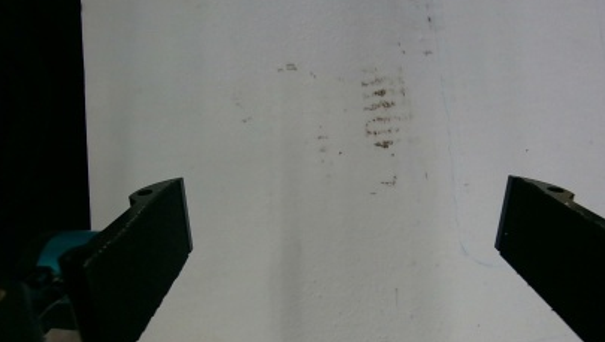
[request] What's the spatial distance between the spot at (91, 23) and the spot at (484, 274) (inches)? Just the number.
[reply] 15.5
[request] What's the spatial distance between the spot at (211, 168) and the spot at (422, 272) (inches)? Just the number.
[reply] 7.9
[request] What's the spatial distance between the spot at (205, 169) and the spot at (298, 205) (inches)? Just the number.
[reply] 3.2
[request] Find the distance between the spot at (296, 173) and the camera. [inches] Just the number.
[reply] 10.7
